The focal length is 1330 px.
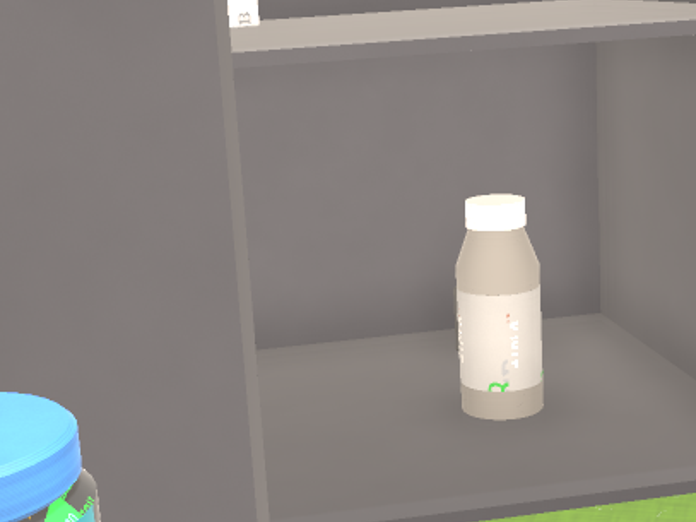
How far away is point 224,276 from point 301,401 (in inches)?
11.92

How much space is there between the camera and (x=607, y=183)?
0.820 metres

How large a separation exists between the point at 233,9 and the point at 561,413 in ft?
0.884

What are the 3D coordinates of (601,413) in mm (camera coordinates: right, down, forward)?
(128, 77, 673)

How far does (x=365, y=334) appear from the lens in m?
0.832

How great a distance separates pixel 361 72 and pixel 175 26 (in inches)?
15.46

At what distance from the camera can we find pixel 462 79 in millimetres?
808

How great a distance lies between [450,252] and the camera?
2.723 ft

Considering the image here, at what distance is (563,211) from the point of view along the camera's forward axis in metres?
0.837

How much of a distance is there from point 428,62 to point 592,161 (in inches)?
4.84

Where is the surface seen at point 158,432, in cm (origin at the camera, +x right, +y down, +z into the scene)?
(-6.3, 5.7, 44.5)

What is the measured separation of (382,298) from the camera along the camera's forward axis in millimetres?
829

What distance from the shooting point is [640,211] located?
2.527 feet

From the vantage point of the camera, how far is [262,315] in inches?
32.22

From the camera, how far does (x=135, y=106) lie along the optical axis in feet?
1.379

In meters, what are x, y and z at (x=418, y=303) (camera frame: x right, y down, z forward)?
(0.044, 0.027, 0.834)
